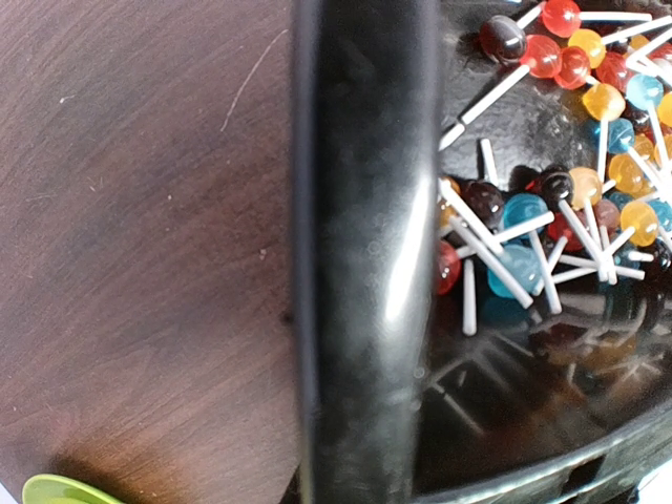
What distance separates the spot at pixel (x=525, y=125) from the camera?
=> 11.9 cm.
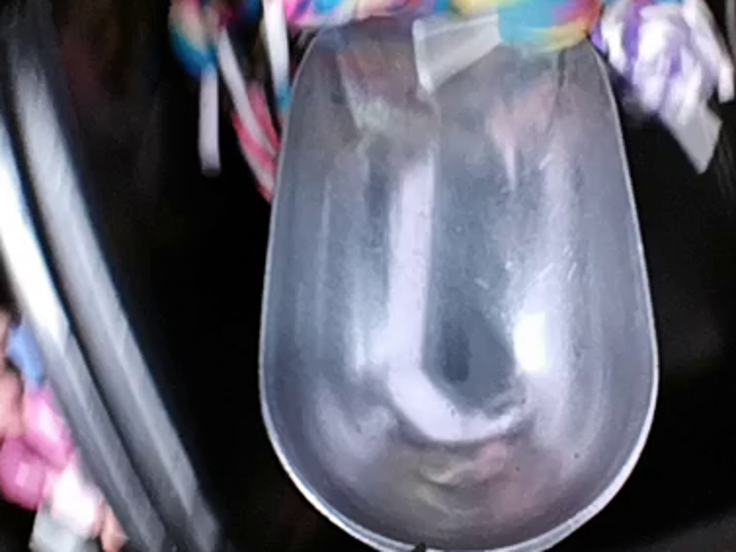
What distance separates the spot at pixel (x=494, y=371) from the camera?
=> 10.7 cm.
